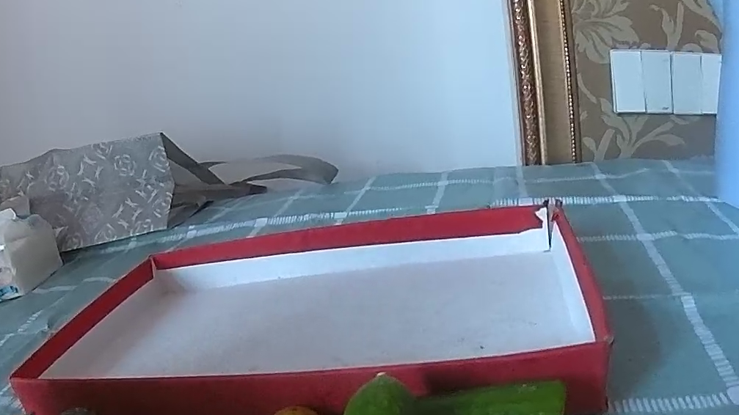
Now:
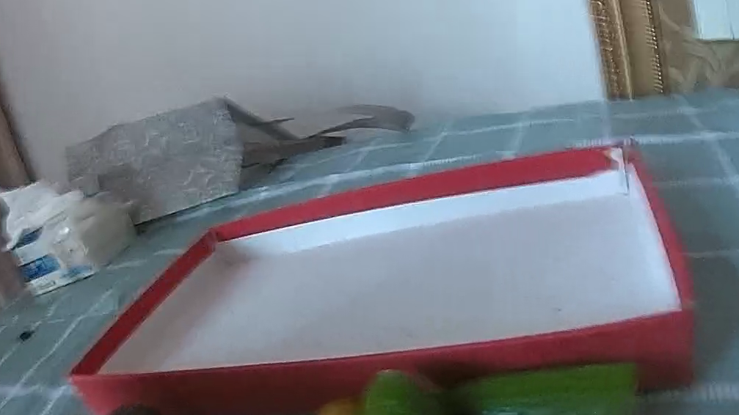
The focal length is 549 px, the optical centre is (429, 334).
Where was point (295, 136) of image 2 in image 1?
[221, 181]
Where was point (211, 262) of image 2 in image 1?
[149, 288]
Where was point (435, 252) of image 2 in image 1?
[366, 291]
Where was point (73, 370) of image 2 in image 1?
[13, 375]
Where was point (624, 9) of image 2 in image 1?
[547, 80]
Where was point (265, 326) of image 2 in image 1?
[204, 350]
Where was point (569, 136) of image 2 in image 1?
[487, 195]
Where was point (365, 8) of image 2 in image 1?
[301, 61]
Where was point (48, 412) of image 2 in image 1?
out of view
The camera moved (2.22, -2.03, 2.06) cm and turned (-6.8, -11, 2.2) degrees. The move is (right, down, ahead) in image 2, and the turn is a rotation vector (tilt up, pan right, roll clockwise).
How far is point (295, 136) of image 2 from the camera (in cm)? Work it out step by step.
Same point in image 1: (221, 181)
Lens distortion: too large to triangulate
Depth by eye ≈ 68.1 cm
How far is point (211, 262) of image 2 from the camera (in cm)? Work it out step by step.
Same point in image 1: (149, 288)
Lens distortion: too large to triangulate
Depth by eye ≈ 40.4 cm
